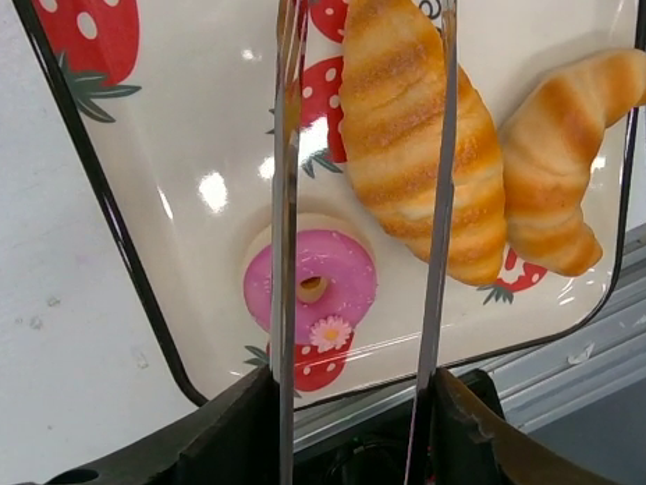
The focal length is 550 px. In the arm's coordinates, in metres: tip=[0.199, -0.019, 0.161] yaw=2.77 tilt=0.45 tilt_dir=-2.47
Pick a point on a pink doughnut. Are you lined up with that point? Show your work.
Pink doughnut: pixel (309, 273)
Spot straight below the gripper: (300, 232)
Gap right in the image ≈ 0.004 m
Gap up in the image ≈ -0.020 m
Image right, in the arm's axes = (cos(yaw), sin(yaw)) = (cos(2.77), sin(2.77)) = (-0.932, 0.363)
Image up, in the arm's axes = (-sin(yaw), cos(yaw)) = (-0.363, -0.932)
Move = gap right × image right + gap up × image up = 0.004 × (-0.932, 0.363) + (-0.020) × (-0.363, -0.932) = (0.004, 0.020) m
Target = tip + move = (0.199, -0.019) + (0.004, 0.020) = (0.203, 0.001) m
Distance to move = √(0.004² + 0.020²) = 0.02040 m
Lined up (within 0.02 m)? 0.02040 ≥ 0.02, so no
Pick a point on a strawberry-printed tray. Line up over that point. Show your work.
Strawberry-printed tray: pixel (180, 145)
Spot straight below the gripper: (300, 232)
Gap right in the image ≈ -0.050 m
Gap up in the image ≈ 0.036 m
Image right, in the arm's axes = (cos(yaw), sin(yaw)) = (cos(2.77), sin(2.77)) = (-0.932, 0.363)
Image up, in the arm's axes = (-sin(yaw), cos(yaw)) = (-0.363, -0.932)
Move = gap right × image right + gap up × image up = -0.050 × (-0.932, 0.363) + 0.036 × (-0.363, -0.932) = (0.034, -0.052) m
Target = tip + move = (0.199, -0.019) + (0.034, -0.052) = (0.233, -0.071) m
Distance to move = √(0.034² + (-0.052)²) = 0.062 m
Lined up before moving (within 0.02 m)? 0.062 ≥ 0.02, so no
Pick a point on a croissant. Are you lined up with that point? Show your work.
Croissant: pixel (418, 131)
Spot straight below the gripper: (300, 232)
Gap right in the image ≈ 0.048 m
Gap up in the image ≈ 0.047 m
Image right, in the arm's axes = (cos(yaw), sin(yaw)) = (cos(2.77), sin(2.77)) = (-0.932, 0.363)
Image up, in the arm's axes = (-sin(yaw), cos(yaw)) = (-0.363, -0.932)
Move = gap right × image right + gap up × image up = 0.048 × (-0.932, 0.363) + 0.047 × (-0.363, -0.932) = (-0.062, -0.026) m
Target = tip + move = (0.199, -0.019) + (-0.062, -0.026) = (0.137, -0.045) m
Distance to move = √((-0.062)² + (-0.026)²) = 0.067 m
Lined up (within 0.02 m)? 0.067 ≥ 0.02, so no
